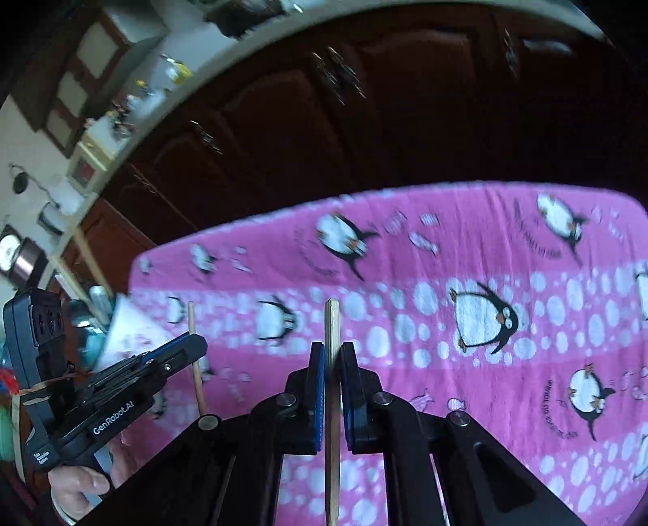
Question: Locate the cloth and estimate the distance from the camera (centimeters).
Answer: (x=446, y=251), 17.3 cm

